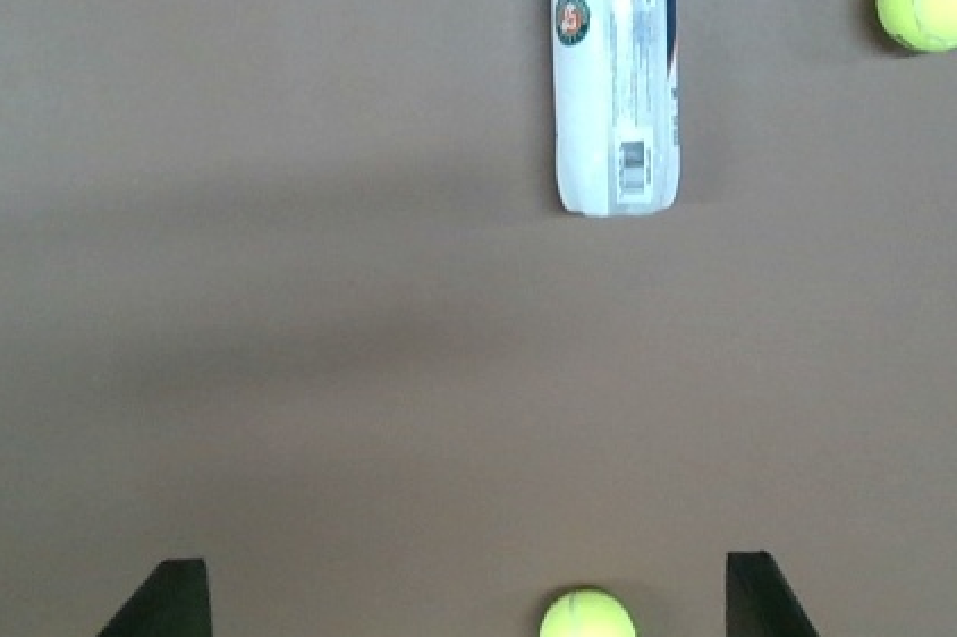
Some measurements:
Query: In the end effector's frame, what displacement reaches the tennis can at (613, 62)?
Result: Right: 6.3 centimeters, up: 12.5 centimeters, forward: 34.9 centimeters.
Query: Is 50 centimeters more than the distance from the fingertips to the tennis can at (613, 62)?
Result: Yes.
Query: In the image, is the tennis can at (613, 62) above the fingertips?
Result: Yes.
